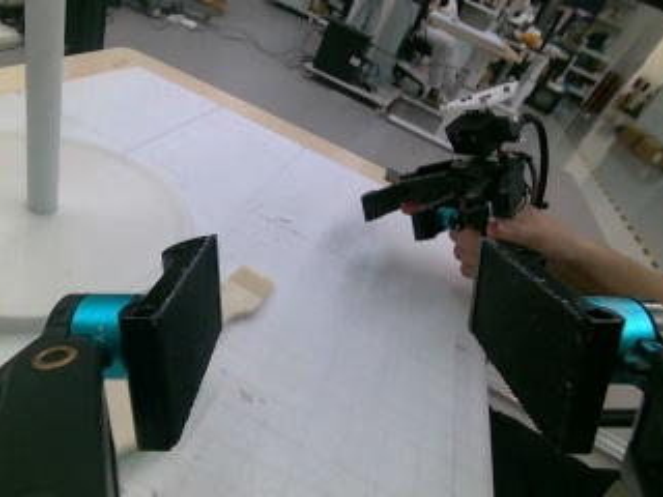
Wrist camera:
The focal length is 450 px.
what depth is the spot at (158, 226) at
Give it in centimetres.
Around 33.3 centimetres.
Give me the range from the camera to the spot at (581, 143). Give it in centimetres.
527.1 centimetres from the camera.
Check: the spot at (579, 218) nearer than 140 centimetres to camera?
no
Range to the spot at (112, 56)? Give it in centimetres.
That's 63.1 centimetres.
